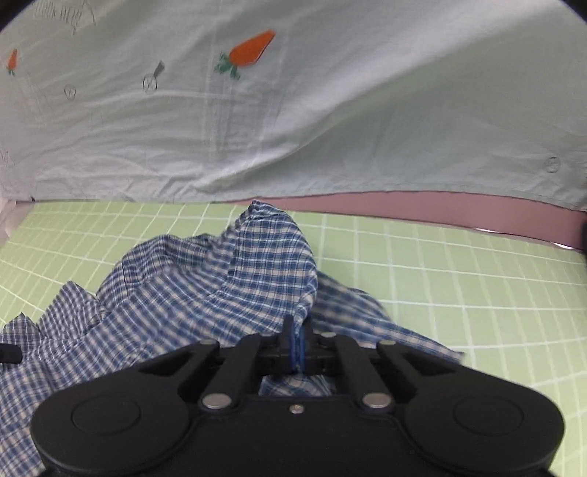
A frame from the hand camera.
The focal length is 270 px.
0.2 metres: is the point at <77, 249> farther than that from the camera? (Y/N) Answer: Y
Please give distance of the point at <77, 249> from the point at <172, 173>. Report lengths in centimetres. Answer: 18.4 centimetres
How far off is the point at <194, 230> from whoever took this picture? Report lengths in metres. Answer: 0.319 metres
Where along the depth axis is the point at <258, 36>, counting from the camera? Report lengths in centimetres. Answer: 20.2 centimetres
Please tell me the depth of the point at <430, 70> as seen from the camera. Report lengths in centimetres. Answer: 19.9 centimetres
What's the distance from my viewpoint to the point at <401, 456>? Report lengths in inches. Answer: 1.5 inches
